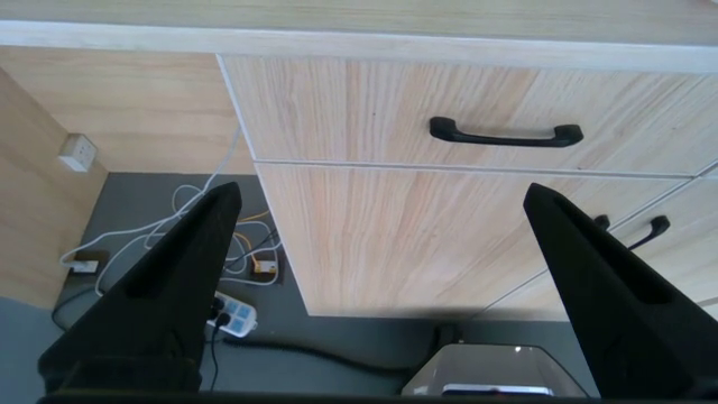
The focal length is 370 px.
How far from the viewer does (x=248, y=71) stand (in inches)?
10.28

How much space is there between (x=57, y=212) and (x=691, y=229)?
1347 millimetres

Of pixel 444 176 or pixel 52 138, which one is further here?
pixel 52 138

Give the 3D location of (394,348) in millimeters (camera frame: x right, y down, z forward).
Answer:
(89, 376, 1003)

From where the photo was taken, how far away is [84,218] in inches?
42.27

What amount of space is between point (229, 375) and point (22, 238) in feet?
1.988

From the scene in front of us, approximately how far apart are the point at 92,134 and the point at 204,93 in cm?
39.0

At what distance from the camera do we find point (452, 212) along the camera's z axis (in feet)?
1.492

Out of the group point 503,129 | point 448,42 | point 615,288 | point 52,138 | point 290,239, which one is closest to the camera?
point 615,288

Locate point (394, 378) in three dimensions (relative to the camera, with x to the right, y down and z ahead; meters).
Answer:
(0.086, 0.443, 0.970)

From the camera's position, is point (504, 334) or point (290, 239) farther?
point (504, 334)

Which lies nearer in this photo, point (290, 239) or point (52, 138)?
point (290, 239)

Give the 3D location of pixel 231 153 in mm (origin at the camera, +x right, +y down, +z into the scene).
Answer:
(-376, -162, 1072)

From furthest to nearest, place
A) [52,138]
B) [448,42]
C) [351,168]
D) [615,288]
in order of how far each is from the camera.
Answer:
1. [52,138]
2. [351,168]
3. [448,42]
4. [615,288]

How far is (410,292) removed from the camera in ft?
2.542

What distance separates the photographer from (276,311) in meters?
1.019

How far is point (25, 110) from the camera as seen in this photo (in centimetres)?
88.0

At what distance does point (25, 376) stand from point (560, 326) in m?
1.421

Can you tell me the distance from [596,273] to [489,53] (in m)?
0.196

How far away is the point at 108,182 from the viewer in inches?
44.67

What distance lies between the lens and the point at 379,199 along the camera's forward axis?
0.426 metres

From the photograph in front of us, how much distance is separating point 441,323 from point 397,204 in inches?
27.48

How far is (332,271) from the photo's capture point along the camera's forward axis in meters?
0.651
